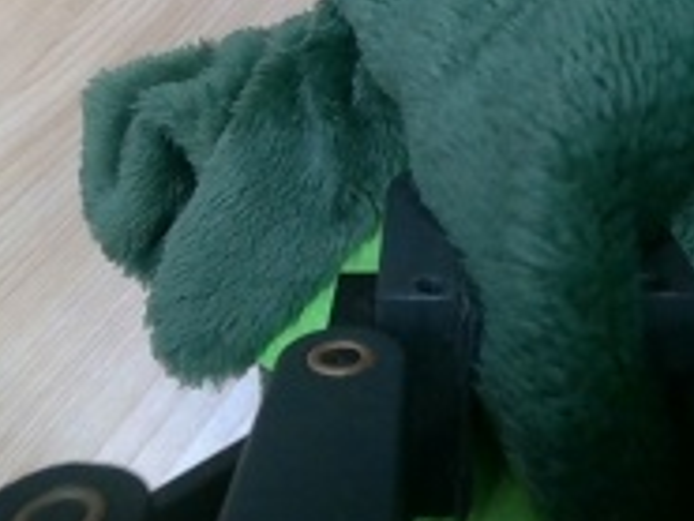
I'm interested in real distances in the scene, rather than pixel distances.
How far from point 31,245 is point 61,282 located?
0.017 meters

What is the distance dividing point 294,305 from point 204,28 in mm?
198

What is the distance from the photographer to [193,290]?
4.11 inches

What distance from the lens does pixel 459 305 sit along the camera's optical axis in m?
0.079

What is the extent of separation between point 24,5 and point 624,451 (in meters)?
0.274

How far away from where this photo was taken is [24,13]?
286 mm

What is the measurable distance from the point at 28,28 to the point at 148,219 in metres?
0.193

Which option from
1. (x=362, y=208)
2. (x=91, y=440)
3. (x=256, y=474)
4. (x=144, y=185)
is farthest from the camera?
(x=91, y=440)

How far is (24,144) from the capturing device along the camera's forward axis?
28.0 cm

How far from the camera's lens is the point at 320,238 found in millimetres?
103

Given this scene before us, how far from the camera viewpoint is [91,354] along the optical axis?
10.57 inches

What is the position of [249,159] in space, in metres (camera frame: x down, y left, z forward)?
(-0.013, 0.012, 0.105)

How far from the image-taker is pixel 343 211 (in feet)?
0.338

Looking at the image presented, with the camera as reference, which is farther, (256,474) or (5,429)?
(5,429)

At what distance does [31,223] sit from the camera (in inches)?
10.89

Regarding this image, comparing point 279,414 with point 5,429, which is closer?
point 279,414

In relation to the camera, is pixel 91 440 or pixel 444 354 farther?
pixel 91 440

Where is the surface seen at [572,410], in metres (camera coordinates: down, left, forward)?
(0.014, -0.020, 0.074)

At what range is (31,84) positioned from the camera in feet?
0.927

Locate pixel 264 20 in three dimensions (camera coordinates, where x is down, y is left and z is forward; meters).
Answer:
(-0.081, 0.028, 0.273)

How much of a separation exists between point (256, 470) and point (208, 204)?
0.050 meters

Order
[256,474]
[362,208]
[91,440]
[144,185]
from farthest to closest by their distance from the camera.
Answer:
[91,440] > [144,185] > [362,208] > [256,474]

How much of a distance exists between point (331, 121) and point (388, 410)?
47 mm
